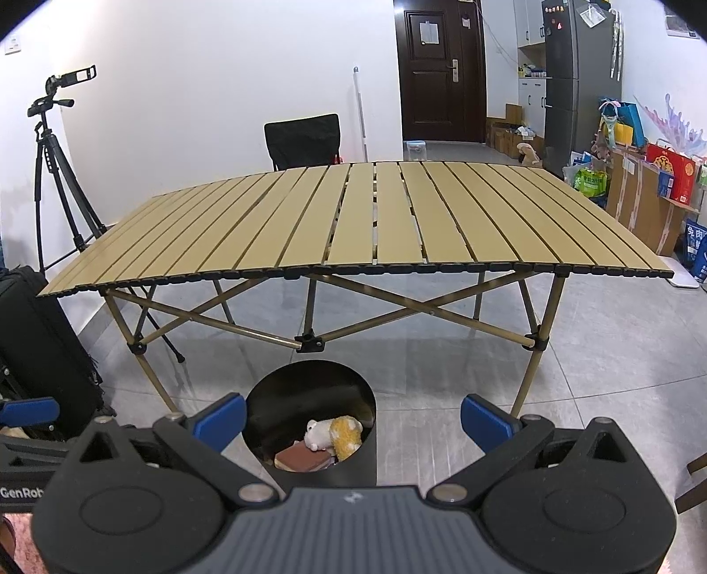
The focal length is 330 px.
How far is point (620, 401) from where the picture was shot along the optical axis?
0.663m

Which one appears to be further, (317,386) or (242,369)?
(242,369)

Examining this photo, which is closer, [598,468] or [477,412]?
[598,468]

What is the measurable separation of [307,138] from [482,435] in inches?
61.87

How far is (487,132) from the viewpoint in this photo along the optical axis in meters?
3.650

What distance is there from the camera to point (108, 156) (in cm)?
190.0

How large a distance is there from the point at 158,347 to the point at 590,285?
1.722 m

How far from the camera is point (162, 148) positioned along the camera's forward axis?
190.0 centimetres

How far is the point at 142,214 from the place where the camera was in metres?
0.749

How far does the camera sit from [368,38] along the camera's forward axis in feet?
4.968

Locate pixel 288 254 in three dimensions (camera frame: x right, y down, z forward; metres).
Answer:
(-0.083, -0.042, 0.417)

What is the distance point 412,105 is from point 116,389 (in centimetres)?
406.5

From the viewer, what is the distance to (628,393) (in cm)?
67.6

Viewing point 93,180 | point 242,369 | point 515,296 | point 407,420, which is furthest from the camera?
point 93,180

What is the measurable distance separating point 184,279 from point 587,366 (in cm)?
103.8

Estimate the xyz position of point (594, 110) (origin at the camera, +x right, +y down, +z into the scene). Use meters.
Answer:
(1.954, -1.523, 1.881)

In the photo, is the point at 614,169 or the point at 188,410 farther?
the point at 614,169

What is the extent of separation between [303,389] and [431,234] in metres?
0.361

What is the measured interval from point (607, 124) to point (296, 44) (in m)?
2.230

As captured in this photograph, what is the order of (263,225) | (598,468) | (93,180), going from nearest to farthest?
(598,468)
(263,225)
(93,180)

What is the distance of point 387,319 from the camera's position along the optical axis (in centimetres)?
50.7

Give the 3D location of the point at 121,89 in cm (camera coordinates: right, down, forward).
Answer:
(-166.2, -149.2, 161.9)

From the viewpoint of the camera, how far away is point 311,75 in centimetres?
166.1
